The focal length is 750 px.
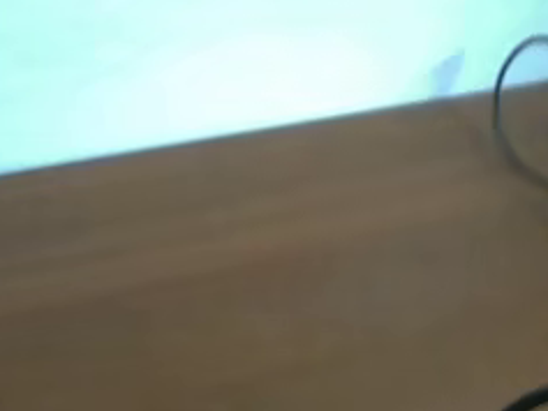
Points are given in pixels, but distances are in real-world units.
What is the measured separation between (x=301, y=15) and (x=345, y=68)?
0.082 m

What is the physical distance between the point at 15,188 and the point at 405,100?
0.383m

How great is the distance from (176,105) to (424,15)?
24.5 centimetres

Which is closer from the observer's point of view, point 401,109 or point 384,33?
point 384,33

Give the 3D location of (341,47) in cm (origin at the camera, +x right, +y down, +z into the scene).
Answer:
(6.5, -14.8, 70.3)

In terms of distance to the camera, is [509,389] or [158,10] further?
[158,10]

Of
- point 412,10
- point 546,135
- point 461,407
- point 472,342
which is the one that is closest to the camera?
point 461,407

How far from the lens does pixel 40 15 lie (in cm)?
60.5

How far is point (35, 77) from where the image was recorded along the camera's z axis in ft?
2.122

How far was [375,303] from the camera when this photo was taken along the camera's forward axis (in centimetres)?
62.7

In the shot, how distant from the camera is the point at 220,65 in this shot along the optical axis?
0.684 meters

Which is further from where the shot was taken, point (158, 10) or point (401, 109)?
point (401, 109)

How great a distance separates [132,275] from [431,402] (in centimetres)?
26.4

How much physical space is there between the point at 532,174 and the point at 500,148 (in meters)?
0.045

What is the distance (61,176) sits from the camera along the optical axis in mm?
713

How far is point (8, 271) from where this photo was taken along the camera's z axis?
0.647m

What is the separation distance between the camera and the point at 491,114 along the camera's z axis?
78.2cm

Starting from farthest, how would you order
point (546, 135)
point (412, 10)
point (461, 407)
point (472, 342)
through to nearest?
point (546, 135) > point (412, 10) > point (472, 342) > point (461, 407)

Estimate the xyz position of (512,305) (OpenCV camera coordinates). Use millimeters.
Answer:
(206, 87, 625)

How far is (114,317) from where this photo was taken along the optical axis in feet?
2.032

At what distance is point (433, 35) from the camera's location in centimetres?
72.2

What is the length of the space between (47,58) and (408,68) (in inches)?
13.09

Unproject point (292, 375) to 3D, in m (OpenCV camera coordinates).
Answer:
(0.016, 0.131, 0.585)
